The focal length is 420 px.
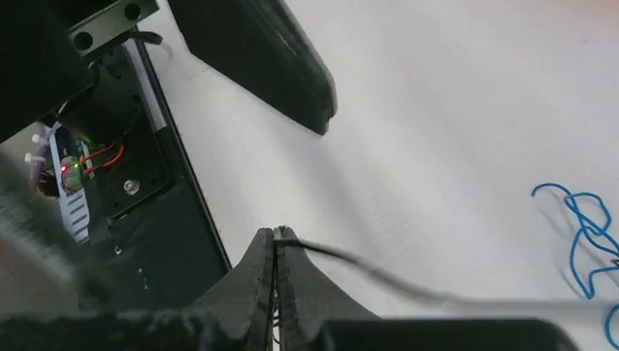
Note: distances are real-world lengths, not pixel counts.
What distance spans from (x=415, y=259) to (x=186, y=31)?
21.6 cm

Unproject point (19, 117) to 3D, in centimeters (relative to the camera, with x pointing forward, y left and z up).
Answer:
(12.3, 8.9, 1.8)

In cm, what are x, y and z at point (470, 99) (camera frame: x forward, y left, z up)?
(32.2, -11.9, 5.6)

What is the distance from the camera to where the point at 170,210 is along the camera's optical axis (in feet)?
1.145

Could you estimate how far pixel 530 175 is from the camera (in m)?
0.289

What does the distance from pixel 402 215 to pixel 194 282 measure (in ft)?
0.538

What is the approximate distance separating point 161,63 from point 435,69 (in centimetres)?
26.8

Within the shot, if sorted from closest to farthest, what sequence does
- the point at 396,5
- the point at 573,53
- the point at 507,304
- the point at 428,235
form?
the point at 507,304 → the point at 428,235 → the point at 573,53 → the point at 396,5

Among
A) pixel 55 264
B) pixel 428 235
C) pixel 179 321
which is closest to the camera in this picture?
pixel 179 321

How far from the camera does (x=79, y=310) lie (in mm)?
328

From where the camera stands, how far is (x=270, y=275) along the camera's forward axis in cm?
10.0

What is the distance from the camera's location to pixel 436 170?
1.004 ft

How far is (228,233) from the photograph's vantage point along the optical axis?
1.073ft

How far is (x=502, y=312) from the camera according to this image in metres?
0.260

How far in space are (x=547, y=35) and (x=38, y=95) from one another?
13.41 inches

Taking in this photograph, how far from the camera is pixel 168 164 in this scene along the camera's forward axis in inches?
14.55

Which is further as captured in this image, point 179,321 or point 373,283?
point 373,283

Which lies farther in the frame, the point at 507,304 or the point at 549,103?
the point at 549,103

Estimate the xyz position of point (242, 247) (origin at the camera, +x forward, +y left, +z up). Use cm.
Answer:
(32.0, 5.2, -5.5)

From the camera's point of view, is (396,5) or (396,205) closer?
(396,205)

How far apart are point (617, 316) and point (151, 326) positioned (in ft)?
0.956

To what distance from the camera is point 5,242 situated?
0.382 meters

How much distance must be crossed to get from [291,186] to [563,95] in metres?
0.203
